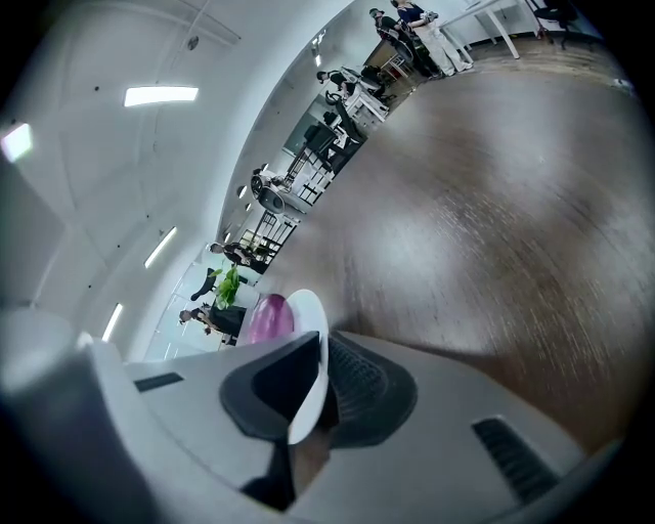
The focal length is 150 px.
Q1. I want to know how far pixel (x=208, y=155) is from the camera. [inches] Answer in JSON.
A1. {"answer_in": 101.7}

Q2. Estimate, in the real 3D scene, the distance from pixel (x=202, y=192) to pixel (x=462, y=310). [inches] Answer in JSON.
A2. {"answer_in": 194.3}

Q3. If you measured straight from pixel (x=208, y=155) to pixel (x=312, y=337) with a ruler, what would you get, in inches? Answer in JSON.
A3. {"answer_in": 170.9}

